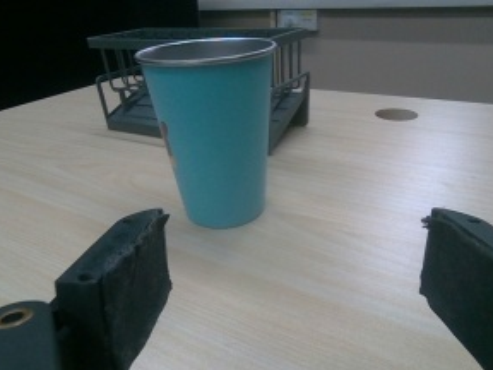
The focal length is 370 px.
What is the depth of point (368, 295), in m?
0.20
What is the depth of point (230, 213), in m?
0.26
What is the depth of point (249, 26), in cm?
172.3
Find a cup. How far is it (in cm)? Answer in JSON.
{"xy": [207, 74], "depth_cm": 19.8}
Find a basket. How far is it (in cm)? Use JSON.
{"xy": [132, 115], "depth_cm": 44.9}
